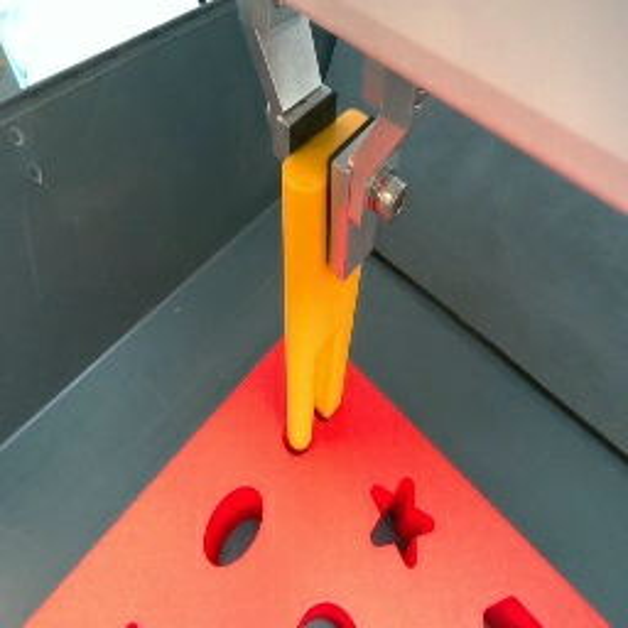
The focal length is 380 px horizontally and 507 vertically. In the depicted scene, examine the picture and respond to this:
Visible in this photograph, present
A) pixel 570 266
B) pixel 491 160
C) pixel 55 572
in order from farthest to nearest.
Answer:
pixel 491 160 > pixel 570 266 > pixel 55 572

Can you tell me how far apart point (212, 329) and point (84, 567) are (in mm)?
166

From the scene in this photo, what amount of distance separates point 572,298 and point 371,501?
20.9cm

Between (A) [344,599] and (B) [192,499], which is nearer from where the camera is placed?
(A) [344,599]

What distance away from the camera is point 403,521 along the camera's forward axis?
0.794 feet

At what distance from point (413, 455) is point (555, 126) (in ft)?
0.651

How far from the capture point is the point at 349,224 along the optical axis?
128 millimetres

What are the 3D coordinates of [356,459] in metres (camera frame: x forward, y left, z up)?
(0.235, -0.031, -0.068)

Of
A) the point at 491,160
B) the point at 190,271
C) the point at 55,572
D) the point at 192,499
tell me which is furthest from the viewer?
the point at 190,271

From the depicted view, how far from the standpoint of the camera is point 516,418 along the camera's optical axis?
30.6 cm

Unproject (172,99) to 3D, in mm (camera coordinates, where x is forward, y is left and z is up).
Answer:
(302, 106, 128)

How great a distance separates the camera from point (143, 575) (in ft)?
0.660

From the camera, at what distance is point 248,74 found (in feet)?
1.131

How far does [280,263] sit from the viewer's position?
1.235 ft

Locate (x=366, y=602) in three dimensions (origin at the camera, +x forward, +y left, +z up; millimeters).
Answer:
(199, -31, -113)

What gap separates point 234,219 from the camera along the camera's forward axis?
383 mm

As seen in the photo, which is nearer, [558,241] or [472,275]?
[558,241]

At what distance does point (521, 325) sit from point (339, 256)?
24.9 cm

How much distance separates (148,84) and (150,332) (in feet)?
0.493

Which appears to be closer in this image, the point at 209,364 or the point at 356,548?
the point at 356,548

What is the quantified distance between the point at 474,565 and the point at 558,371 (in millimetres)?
163

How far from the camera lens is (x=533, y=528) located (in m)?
0.266

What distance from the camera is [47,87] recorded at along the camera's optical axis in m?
0.245
